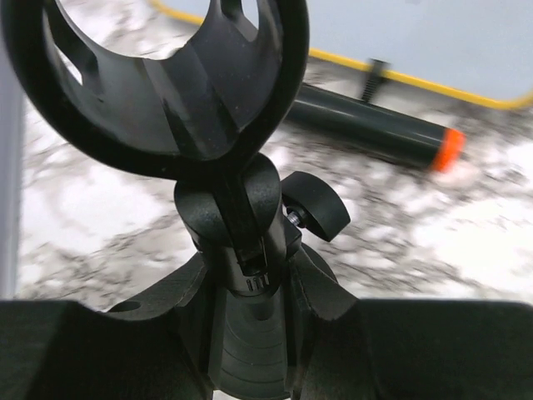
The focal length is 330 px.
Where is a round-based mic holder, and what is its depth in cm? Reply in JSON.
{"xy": [189, 116], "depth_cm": 6.7}
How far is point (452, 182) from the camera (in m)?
0.251
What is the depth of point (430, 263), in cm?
23.7
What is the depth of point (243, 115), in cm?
6.1
